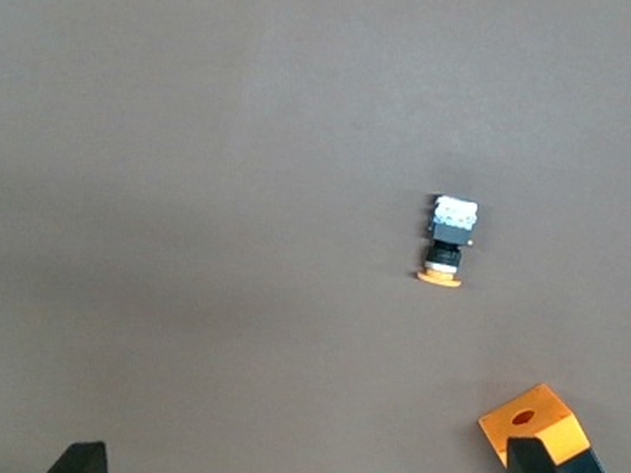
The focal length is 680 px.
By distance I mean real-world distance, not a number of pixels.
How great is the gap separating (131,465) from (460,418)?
12.07 inches

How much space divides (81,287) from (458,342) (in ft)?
1.129

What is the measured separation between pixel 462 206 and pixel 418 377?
167 millimetres

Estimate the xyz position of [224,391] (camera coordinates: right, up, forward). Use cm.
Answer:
(-8.2, -14.1, 62.9)

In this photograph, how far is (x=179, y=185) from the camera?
601mm

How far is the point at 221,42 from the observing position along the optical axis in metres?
0.584

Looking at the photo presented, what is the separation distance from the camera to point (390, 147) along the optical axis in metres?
0.598

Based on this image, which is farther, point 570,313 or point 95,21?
point 570,313

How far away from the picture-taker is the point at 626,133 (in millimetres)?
597

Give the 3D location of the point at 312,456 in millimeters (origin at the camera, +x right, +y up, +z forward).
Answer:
(-2, -204, 639)

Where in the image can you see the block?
(535,428)

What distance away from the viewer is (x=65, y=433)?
0.633 m

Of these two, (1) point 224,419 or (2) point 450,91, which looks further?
(1) point 224,419

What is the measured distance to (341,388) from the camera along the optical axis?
2.066ft

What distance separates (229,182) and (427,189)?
0.176 m

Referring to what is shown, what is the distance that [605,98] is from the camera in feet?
1.943

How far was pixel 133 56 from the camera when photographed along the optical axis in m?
0.585
